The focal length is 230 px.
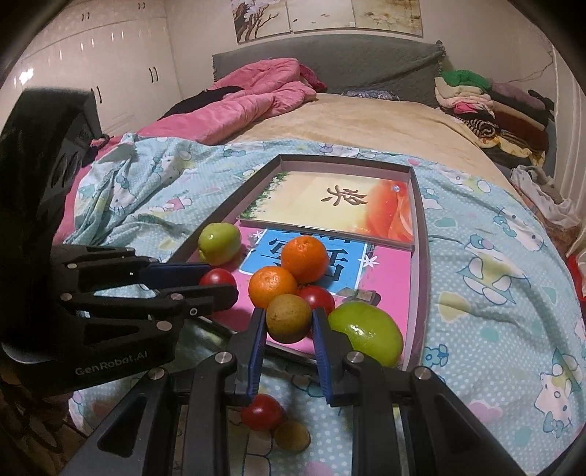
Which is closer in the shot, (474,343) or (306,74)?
(474,343)

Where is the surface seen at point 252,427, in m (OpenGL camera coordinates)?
(-0.025, -0.112, -0.115)

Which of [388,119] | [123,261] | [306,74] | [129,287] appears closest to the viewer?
[123,261]

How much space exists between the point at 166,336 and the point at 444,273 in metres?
0.222

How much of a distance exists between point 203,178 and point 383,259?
337mm

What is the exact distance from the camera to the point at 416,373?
64 mm

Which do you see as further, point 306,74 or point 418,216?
point 306,74

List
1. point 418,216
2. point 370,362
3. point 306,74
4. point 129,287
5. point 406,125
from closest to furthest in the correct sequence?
point 370,362, point 129,287, point 418,216, point 406,125, point 306,74

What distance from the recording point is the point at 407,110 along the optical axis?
0.849 metres

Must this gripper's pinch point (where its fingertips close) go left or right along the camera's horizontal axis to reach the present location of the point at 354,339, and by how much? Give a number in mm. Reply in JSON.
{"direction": "right", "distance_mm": 36}

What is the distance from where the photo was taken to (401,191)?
0.893ft

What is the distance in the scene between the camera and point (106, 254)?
120 millimetres

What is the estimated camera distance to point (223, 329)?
0.144 meters

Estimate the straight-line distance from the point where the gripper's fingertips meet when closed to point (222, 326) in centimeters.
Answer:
5.0

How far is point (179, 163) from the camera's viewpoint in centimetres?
43.2

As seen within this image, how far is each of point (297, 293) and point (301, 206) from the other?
0.442 ft

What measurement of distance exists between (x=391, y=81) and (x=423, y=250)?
187.5 cm

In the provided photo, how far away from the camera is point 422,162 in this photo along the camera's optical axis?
1.141 feet

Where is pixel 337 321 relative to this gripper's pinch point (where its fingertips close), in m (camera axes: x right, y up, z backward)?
(0.028, -0.003, -0.003)

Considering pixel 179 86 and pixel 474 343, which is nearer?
pixel 474 343

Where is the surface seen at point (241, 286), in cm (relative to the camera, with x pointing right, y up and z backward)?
(-4.6, -2.7, -20.3)

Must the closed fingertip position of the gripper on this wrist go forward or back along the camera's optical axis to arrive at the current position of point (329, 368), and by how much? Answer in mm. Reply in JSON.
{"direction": "back", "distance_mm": 55}

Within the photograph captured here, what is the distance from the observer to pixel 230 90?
113.8 centimetres

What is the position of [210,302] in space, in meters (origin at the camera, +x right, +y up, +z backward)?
(-0.047, -0.027, -0.123)

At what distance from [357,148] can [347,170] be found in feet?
0.418

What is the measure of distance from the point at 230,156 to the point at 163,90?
257.4 cm

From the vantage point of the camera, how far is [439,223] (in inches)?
9.12
